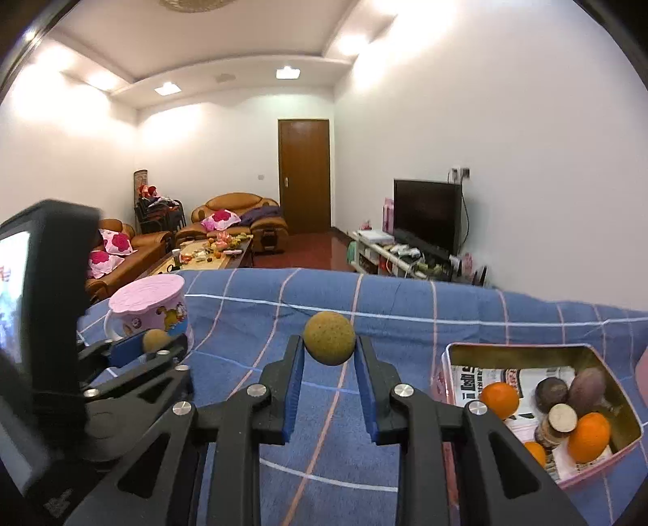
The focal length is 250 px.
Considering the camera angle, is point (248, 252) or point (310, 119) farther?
point (310, 119)

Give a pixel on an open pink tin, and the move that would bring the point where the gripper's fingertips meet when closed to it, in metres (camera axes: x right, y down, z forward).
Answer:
(446, 364), offset (0.096, 0.033, 0.048)

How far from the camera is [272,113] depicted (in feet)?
11.393

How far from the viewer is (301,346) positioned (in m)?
0.109

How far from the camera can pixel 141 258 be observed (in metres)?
2.057

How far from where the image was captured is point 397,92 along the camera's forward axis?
182.4 centimetres

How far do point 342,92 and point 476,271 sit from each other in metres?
3.620

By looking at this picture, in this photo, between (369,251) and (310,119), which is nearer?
(369,251)

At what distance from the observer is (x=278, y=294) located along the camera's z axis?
0.988 feet

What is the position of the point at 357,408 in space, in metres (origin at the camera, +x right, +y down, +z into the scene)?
(0.027, 0.113, 0.194)

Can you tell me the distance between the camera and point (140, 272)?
1.994 meters

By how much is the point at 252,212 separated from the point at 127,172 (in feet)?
8.376

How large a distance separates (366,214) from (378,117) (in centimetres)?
121.7

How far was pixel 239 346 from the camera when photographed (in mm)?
270

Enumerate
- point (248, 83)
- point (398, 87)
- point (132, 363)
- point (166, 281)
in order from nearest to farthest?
point (132, 363), point (166, 281), point (398, 87), point (248, 83)

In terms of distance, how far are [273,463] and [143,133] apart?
5055 mm

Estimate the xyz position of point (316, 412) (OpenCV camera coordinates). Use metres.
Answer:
(-0.008, 0.114, 0.191)

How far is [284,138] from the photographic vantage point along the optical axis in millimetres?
3669
